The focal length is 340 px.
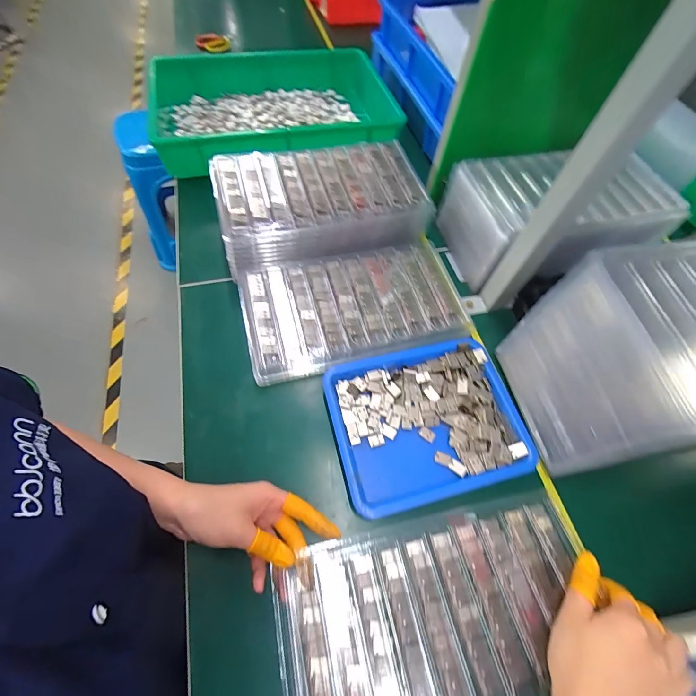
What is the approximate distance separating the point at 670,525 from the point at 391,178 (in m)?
0.593

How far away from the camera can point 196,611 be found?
12.09 inches

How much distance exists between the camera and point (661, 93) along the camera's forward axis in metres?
0.254

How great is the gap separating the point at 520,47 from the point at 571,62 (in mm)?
156

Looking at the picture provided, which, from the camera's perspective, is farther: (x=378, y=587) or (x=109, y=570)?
(x=378, y=587)

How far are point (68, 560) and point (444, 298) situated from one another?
1.509ft

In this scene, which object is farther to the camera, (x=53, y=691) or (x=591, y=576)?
(x=591, y=576)

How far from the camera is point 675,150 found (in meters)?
0.641

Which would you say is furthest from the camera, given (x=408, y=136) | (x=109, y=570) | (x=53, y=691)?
(x=408, y=136)

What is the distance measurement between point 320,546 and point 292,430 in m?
0.131

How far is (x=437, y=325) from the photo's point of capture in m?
0.467

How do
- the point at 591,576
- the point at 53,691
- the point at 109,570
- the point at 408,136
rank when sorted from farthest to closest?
1. the point at 408,136
2. the point at 591,576
3. the point at 109,570
4. the point at 53,691

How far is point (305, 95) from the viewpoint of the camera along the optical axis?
2.512 feet

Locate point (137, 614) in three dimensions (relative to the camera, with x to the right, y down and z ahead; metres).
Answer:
(-0.143, 0.180, 0.231)

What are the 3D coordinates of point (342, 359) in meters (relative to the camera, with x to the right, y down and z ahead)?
(-0.007, 0.015, 0.434)

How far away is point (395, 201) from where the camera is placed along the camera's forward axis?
496mm

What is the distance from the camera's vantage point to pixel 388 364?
435 mm

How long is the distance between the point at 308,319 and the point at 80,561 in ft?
1.033

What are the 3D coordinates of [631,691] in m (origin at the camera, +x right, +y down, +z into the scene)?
(0.199, 0.241, 0.240)

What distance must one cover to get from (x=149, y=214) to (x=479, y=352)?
53.31 inches

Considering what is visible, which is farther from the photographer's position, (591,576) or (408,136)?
(408,136)

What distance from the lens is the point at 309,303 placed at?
1.518 ft

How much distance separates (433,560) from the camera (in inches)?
13.52
